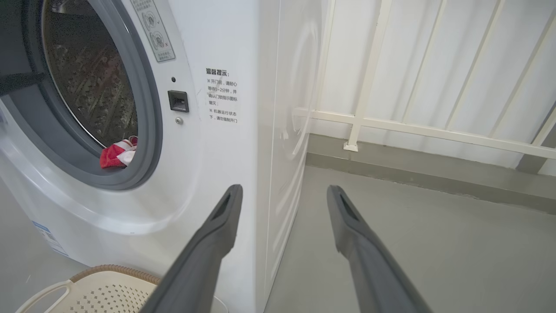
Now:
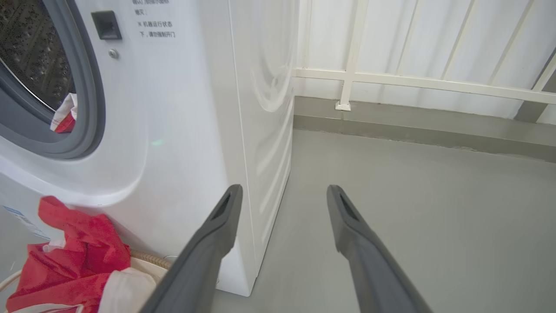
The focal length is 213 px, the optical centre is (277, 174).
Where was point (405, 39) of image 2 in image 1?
[411, 92]
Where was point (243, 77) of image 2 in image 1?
[276, 141]
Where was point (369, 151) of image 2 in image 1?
[375, 192]
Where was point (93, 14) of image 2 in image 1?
[169, 92]
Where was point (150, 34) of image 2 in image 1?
[217, 117]
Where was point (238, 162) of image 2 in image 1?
[264, 209]
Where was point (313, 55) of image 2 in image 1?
[325, 99]
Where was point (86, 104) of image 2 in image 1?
[144, 151]
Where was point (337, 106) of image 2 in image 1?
[345, 146]
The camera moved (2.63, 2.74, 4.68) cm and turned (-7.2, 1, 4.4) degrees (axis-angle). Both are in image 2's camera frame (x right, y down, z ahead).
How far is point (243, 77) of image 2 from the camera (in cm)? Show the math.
Match in image 1: (276, 141)
Lens distortion: small
With the camera's turn undone = (276, 141) rotated by (7.2, -1, -4.4) degrees = (269, 113)
Shift in y = 113 - 77 = 36 px
Pixels from centre = 113 - 174 = -61 px
Depth = (focal length * move down - pixels from centre * move ahead) / shift = (213 * 2.74 - (-61) * 4.68) / 36 = (583.62 - (-285.48)) / 36 = 869.1 / 36 = 24.1 cm
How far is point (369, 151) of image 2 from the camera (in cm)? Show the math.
Match in image 1: (375, 192)
Lens distortion: small
With the camera's turn undone = (375, 192) rotated by (7.2, -1, -4.4) degrees = (371, 158)
Shift in y = 158 - 151 = 7 px, too small to triangulate
Estimated depth ~ 92.3 cm
